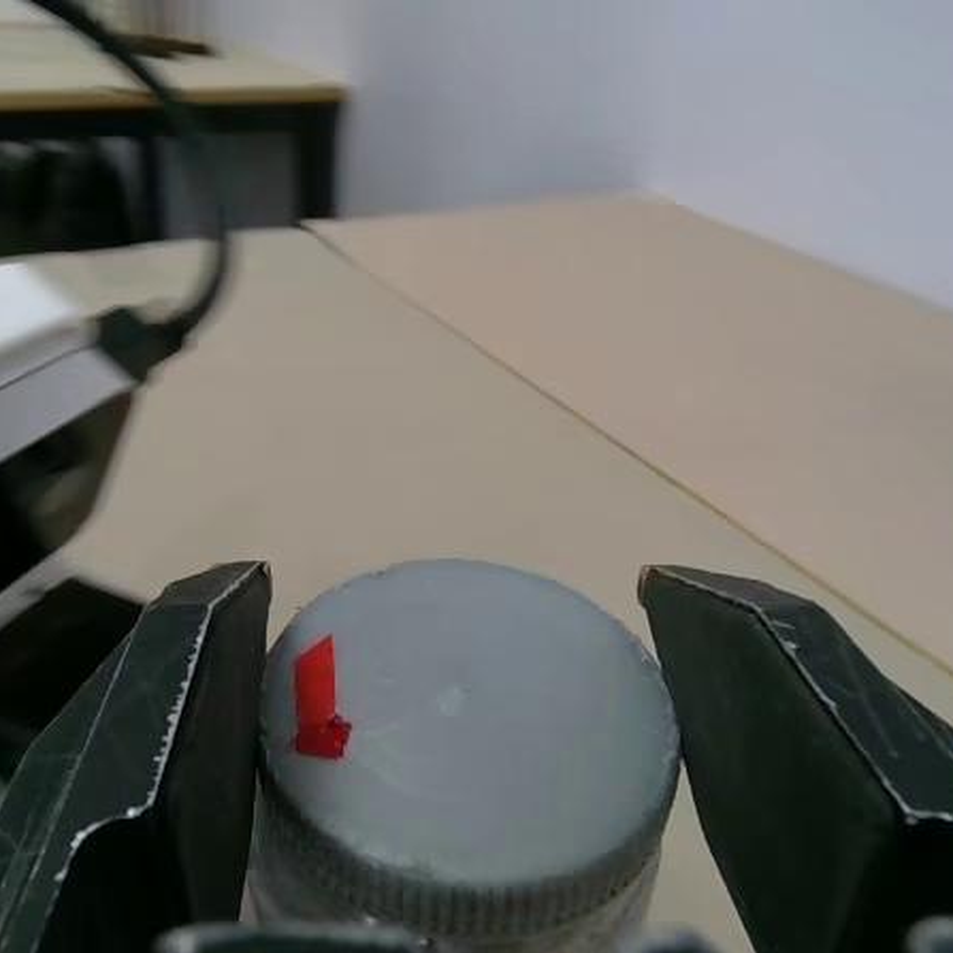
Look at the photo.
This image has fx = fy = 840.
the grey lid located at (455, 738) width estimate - 41 mm
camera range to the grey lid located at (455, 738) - 83 mm
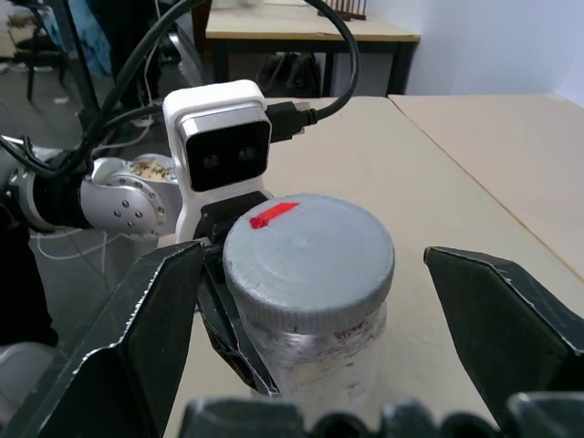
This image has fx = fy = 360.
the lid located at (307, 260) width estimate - 49 mm
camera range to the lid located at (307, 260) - 104 mm
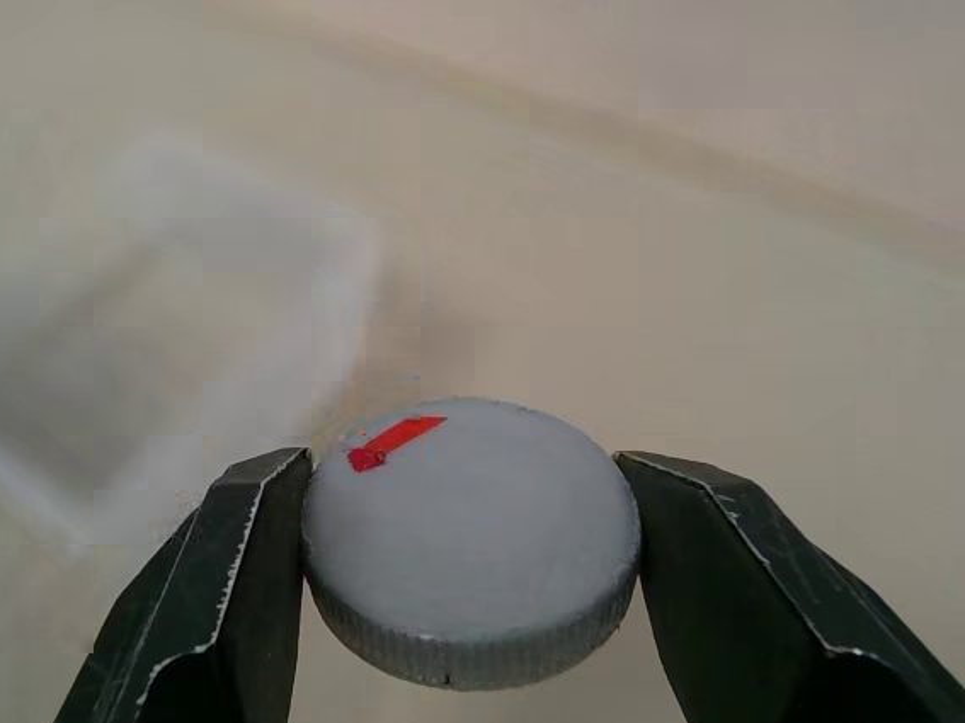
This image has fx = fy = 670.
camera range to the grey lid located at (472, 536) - 85 mm
